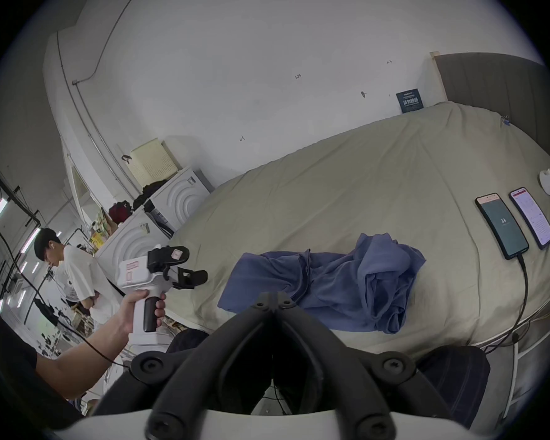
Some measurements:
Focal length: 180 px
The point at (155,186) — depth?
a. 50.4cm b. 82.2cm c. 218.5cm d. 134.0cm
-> d.
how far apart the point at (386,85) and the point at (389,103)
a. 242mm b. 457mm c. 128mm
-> c.
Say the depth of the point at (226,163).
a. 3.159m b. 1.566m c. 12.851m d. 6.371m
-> b.
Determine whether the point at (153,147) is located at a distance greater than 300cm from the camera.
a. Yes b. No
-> b.
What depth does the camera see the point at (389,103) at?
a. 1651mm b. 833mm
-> b.
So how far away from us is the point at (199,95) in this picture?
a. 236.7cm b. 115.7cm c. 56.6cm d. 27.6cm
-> b.
